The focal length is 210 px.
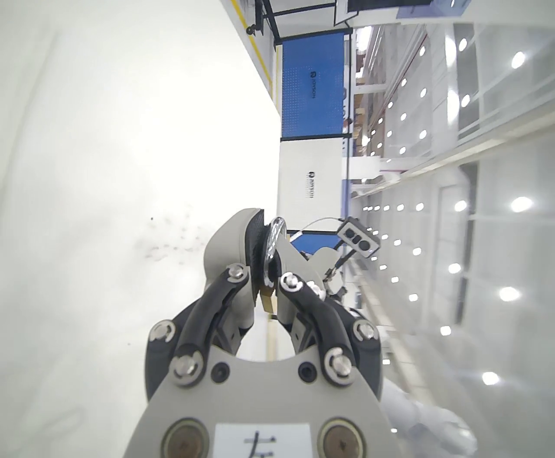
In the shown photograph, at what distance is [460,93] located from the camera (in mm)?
3455

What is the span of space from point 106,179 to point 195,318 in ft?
0.46

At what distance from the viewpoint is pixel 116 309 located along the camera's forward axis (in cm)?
16.7

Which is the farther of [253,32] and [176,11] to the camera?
[253,32]

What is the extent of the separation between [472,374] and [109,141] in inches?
220.03

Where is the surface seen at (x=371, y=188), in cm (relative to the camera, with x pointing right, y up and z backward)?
(283.7, 112.7, -570.4)

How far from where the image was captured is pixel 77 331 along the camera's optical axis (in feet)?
0.45

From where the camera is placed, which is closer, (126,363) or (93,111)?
(93,111)

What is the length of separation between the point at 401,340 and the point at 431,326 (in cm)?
81.7

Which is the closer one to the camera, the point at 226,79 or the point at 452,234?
the point at 226,79

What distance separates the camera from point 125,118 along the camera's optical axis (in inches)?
6.23

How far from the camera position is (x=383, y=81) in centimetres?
496.7

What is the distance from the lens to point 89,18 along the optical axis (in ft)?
0.39

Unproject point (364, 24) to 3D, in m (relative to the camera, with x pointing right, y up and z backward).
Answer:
(1.291, 2.800, -2.614)

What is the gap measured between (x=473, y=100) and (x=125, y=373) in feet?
17.30

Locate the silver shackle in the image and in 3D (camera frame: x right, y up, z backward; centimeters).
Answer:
(274,237), at (0.3, -0.4, -11.4)

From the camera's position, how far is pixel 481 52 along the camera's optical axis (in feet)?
9.58

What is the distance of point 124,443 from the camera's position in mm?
179
